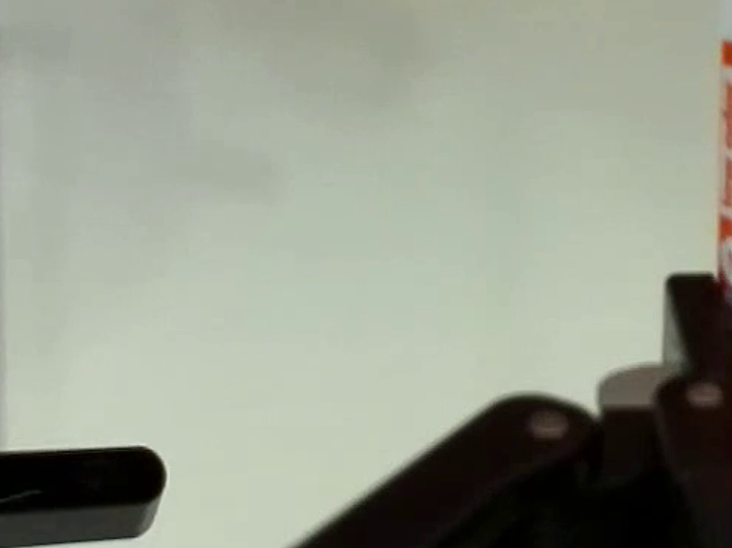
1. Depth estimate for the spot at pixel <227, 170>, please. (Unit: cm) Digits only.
110.2
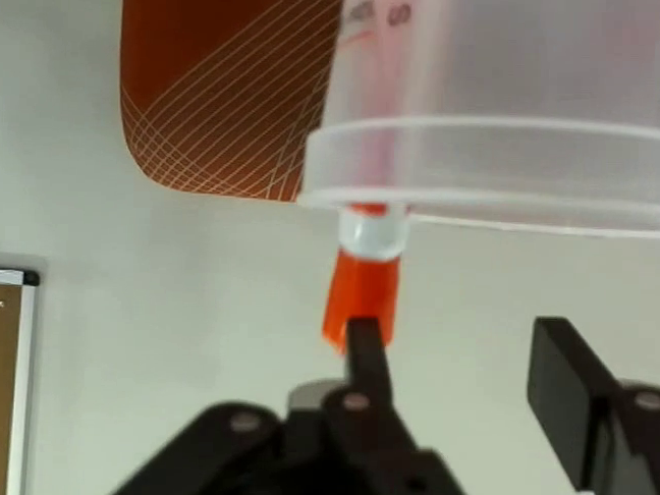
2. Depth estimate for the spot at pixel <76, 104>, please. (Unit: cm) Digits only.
104.2
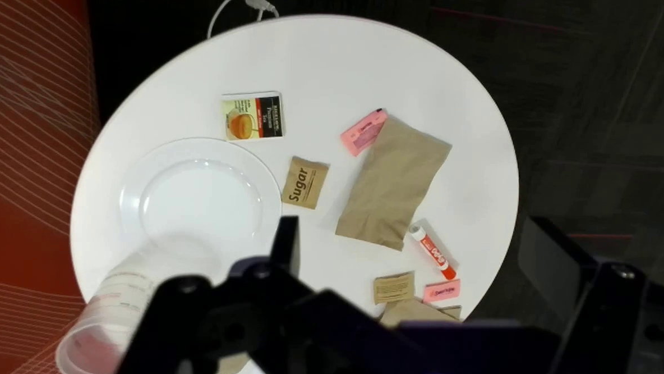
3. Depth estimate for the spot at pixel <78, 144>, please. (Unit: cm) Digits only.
69.0
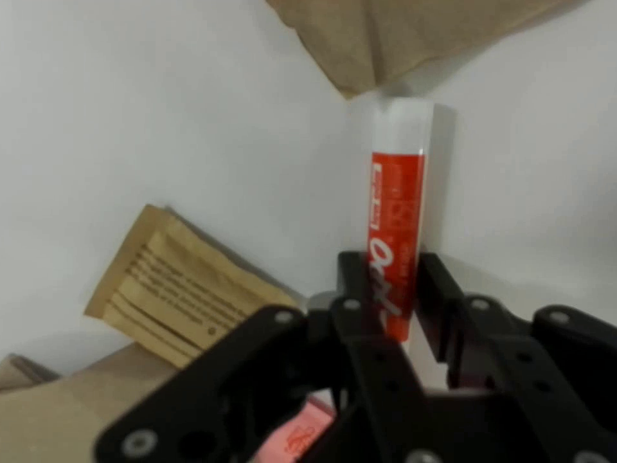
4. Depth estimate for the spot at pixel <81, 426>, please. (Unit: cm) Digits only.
16.7
